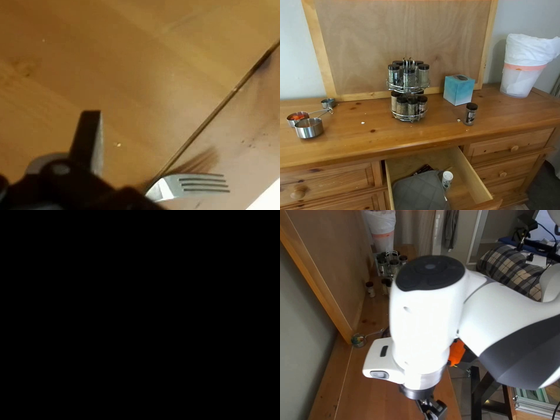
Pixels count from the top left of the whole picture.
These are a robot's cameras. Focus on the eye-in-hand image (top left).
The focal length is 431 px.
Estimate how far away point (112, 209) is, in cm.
9.1
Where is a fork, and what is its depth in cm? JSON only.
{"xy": [192, 186], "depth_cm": 33.3}
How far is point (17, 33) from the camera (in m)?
0.293
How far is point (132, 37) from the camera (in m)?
0.294
